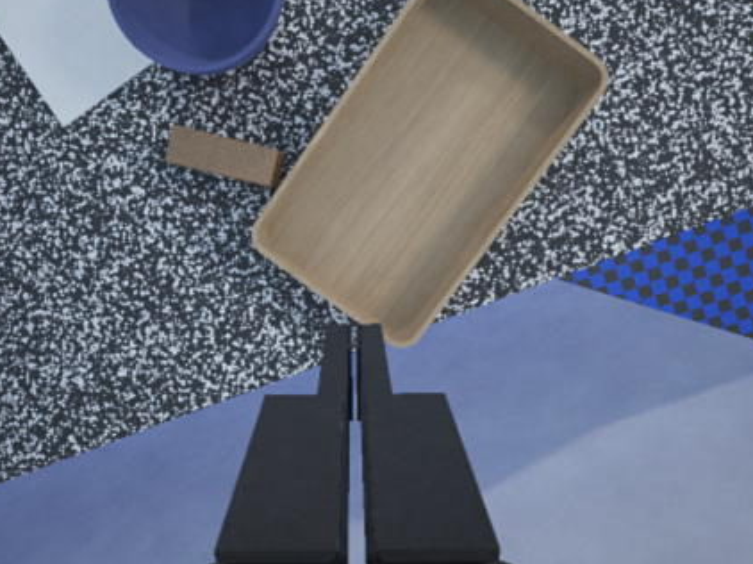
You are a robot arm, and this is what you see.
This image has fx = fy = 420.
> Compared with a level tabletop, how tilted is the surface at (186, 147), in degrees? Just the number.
0
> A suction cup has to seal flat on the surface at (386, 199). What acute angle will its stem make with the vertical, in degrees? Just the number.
0
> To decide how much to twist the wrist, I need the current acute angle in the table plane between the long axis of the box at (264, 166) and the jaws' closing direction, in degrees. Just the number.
15
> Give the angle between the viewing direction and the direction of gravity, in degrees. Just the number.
9
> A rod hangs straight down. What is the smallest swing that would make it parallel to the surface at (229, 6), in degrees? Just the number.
90
